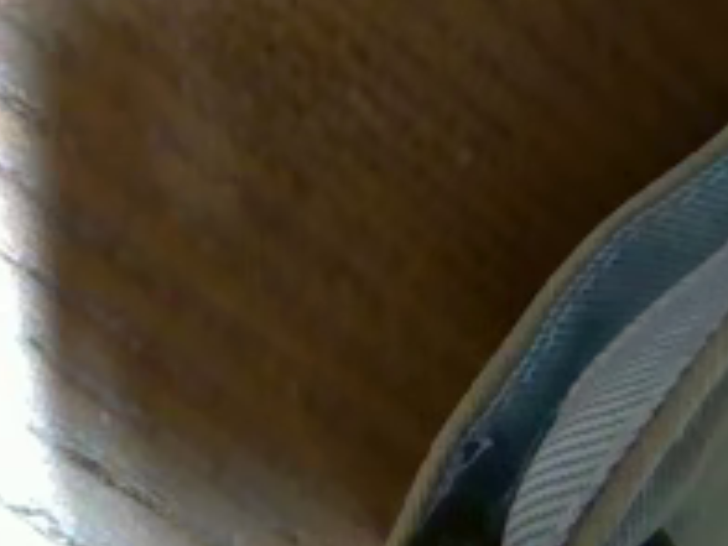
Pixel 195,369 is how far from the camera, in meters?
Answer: From the viewpoint of this photo, pixel 195,369 is 0.124 meters away.
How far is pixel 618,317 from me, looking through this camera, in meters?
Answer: From the lens, pixel 618,317 is about 0.122 meters away.
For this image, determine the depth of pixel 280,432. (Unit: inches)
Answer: In camera coordinates, pixel 280,432 has a depth of 5.0 inches.
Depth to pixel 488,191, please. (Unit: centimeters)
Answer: The distance between the lens and pixel 488,191 is 12.2 centimeters.
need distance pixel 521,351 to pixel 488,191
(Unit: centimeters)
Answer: The distance of pixel 521,351 from pixel 488,191 is about 1.7 centimeters.
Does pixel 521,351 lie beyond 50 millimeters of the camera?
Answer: Yes.
